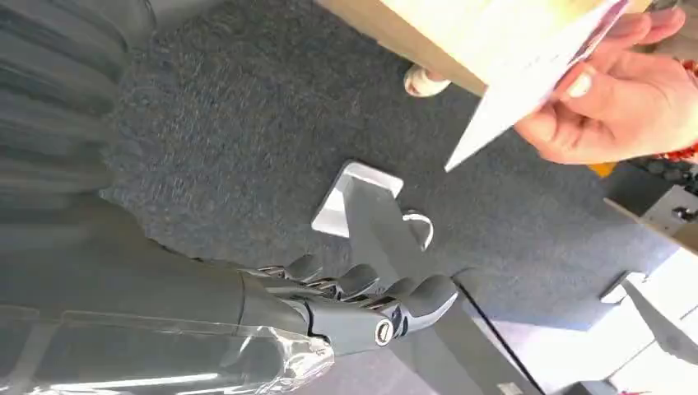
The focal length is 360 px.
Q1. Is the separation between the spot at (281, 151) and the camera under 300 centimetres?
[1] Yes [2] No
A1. 1

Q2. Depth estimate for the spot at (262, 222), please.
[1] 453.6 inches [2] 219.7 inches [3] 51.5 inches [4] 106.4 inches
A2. 3

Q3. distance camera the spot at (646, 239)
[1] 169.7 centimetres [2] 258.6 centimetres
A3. 2

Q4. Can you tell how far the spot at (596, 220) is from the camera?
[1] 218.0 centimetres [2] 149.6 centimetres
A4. 1

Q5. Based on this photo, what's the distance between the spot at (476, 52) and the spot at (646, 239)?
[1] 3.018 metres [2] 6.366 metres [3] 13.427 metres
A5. 1

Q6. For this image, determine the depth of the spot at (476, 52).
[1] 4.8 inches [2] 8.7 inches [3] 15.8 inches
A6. 3

